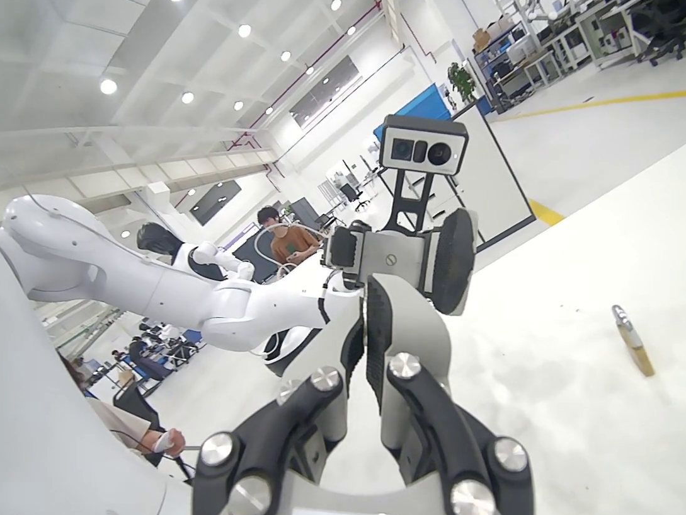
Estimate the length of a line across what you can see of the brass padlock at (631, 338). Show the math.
Physical size ≈ 6.9 cm
Endpoints: (614, 304), (650, 376)
Size in pixels = √((650 - 614)² + (376 - 304)²) = 80 px
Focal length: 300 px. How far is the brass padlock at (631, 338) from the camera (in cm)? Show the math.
Depth = focal length · physical size / size in pixels = 300 · 6.9 / 80 = 25.9 cm
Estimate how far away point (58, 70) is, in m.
2.71
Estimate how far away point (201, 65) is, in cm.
413.1
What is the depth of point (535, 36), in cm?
467.8
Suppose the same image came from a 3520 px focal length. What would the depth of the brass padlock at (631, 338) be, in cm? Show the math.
Depth = focal length · physical size / size in pixels = 3520 · 6.9 / 80 = 303.6 cm
